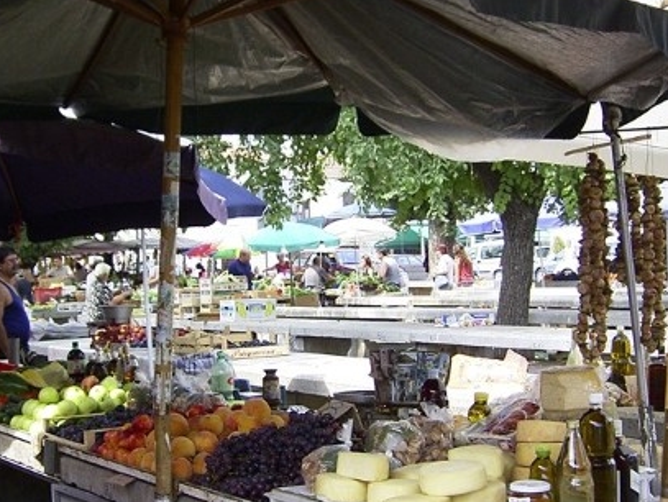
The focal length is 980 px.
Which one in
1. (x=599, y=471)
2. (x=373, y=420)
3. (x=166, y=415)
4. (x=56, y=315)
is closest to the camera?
(x=599, y=471)

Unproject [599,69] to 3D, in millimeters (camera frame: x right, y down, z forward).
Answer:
(1078, -733, 4047)

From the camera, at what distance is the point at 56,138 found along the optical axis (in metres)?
5.09

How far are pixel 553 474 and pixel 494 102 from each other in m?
2.20

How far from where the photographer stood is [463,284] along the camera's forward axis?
85.0ft

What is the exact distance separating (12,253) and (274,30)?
4152 mm

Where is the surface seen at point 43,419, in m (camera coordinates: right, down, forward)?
(-1.45, 0.84, 4.80)

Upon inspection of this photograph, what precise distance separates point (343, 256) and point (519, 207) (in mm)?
37065

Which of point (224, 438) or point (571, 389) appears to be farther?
point (224, 438)

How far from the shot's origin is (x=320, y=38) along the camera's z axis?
4.43 meters

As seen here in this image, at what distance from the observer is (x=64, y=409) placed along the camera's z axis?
4876 mm

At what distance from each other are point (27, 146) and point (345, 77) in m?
1.67

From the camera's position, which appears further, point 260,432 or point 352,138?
point 352,138

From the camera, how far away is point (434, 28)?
13.3 feet

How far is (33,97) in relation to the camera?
4.86 metres

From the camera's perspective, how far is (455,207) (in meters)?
13.9

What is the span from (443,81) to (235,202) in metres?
3.19

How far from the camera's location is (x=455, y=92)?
4540 mm

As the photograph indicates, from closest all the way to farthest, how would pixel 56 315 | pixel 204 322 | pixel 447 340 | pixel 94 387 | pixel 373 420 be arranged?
pixel 373 420
pixel 94 387
pixel 447 340
pixel 204 322
pixel 56 315

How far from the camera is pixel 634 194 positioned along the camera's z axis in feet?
19.4

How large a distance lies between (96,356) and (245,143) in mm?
5967

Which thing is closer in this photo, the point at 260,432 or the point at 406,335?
the point at 260,432

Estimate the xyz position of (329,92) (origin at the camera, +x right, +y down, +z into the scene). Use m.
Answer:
(-0.03, -0.81, 5.08)
